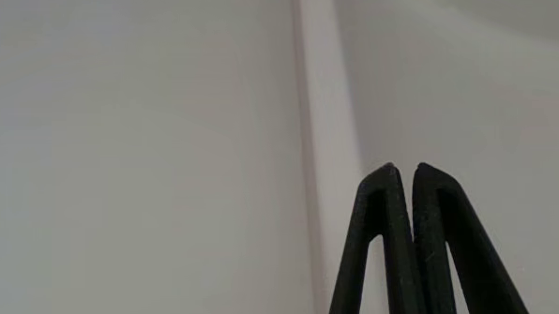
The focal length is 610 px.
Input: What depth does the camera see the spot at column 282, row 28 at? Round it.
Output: 38 cm.
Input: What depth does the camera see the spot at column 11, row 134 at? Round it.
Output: 34 cm.
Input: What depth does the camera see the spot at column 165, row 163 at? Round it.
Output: 31 cm.
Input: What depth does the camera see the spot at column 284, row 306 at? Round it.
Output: 24 cm.
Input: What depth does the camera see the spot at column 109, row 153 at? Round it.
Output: 32 cm.
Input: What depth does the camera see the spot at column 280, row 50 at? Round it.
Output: 36 cm.
